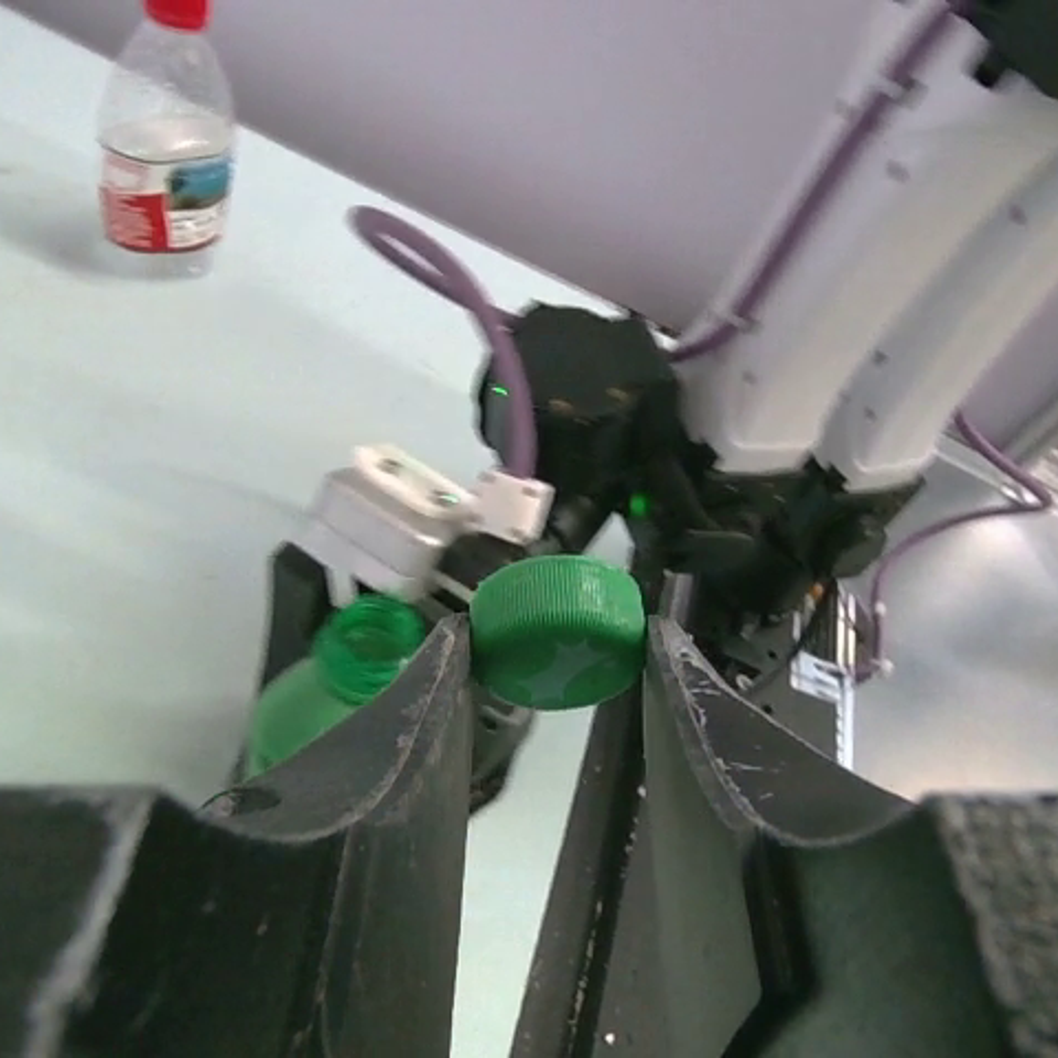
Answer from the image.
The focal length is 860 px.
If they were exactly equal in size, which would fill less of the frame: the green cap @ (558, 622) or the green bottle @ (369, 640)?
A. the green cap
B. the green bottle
B. the green bottle
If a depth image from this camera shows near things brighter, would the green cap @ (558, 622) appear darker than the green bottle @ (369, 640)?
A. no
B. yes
A. no
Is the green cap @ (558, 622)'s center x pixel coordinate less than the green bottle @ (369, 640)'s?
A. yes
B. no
B. no
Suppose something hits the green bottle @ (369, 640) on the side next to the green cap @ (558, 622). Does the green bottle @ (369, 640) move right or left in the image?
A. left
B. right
A. left
